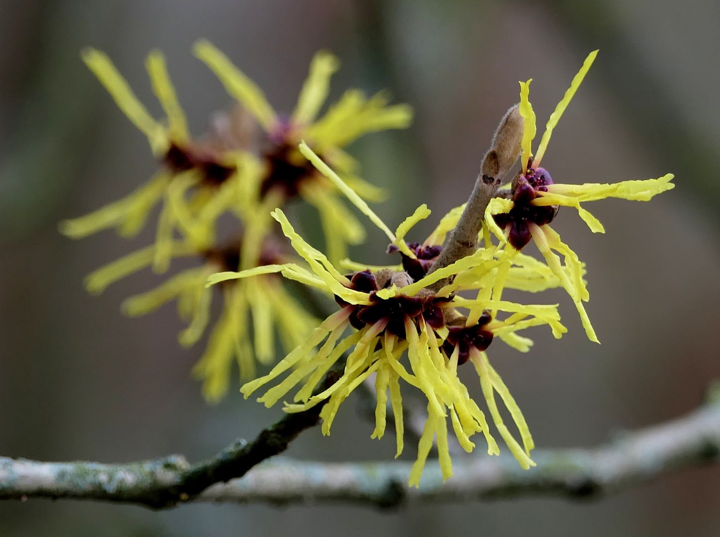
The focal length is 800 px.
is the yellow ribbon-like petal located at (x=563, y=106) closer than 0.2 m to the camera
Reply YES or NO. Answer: YES
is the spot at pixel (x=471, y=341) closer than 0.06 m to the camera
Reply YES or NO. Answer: NO
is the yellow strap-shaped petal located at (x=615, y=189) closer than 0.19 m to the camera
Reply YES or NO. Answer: YES
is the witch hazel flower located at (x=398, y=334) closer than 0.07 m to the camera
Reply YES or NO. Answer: NO
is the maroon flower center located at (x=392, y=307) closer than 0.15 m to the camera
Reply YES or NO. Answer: YES
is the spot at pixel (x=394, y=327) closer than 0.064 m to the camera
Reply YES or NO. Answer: NO
